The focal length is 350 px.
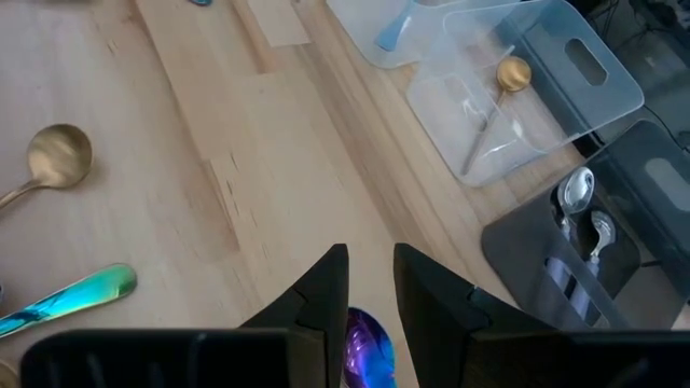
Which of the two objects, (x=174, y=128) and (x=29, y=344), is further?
(x=174, y=128)

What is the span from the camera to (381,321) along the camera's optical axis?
24.8cm

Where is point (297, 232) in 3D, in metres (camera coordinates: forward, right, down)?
(0.255, -0.033, 0.026)

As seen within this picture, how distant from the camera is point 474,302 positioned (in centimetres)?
6.8

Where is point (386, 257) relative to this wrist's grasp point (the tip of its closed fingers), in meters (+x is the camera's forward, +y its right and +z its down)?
(0.160, 0.023, 0.028)

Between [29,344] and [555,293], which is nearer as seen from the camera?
[29,344]

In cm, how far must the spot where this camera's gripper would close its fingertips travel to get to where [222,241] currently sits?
15.6

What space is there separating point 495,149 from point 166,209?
0.25 m

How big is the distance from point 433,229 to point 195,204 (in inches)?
7.35

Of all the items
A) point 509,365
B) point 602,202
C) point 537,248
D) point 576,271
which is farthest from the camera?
point 602,202

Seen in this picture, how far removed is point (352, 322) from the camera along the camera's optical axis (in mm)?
210

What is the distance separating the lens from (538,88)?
41.2 cm

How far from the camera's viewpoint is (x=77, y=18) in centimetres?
26.6

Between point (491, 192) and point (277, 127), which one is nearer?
point (277, 127)

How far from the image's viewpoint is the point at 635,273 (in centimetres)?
34.4

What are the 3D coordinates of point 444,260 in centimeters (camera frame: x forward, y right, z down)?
(28.5, 8.3, 5.2)

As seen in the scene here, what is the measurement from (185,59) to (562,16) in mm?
374

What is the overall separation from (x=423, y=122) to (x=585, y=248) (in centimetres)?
19.7

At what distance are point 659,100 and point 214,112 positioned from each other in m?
2.77

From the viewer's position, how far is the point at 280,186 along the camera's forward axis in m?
0.26

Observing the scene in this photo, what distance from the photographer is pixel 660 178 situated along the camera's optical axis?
330 millimetres

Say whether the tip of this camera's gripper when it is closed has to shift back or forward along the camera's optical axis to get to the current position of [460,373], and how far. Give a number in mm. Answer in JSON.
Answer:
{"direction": "back", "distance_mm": 44}

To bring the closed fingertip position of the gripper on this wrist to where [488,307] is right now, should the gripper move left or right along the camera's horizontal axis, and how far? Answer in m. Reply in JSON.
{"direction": "right", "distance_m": 0.017}

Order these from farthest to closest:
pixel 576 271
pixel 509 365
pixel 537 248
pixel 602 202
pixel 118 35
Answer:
pixel 602 202 → pixel 118 35 → pixel 537 248 → pixel 576 271 → pixel 509 365

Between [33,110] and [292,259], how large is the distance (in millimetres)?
198

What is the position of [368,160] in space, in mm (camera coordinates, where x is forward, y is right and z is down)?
(300, 22, -31)

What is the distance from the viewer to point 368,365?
211 mm
